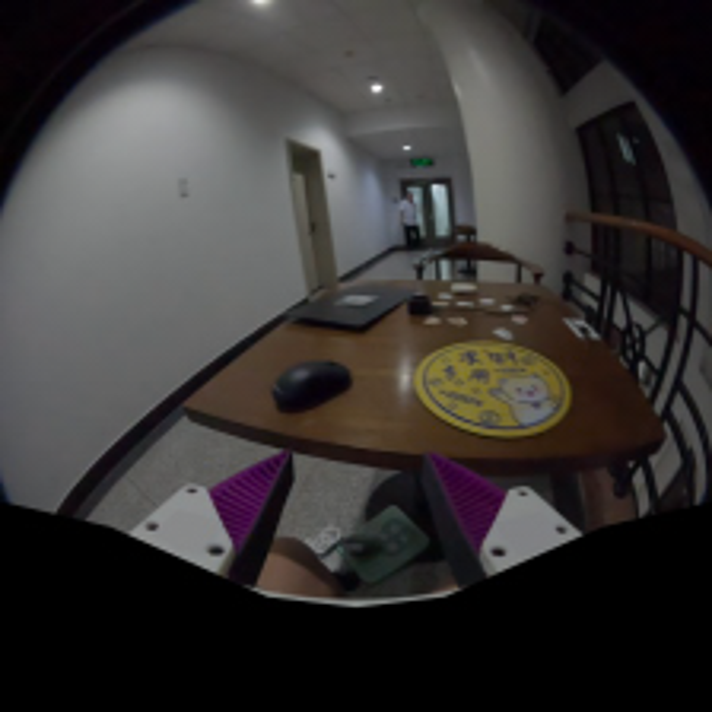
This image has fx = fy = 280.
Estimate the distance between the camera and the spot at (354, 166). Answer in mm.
3676 millimetres.
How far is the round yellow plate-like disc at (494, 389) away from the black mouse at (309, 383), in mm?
185 millimetres.
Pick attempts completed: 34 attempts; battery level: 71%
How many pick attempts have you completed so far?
I have completed 34 pick attempts.
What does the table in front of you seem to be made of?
Wood
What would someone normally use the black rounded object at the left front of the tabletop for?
Controlling a computer's cursor
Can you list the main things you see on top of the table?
Mouse, yellow round mat, dark flat laptop-like object, small scattered pieces
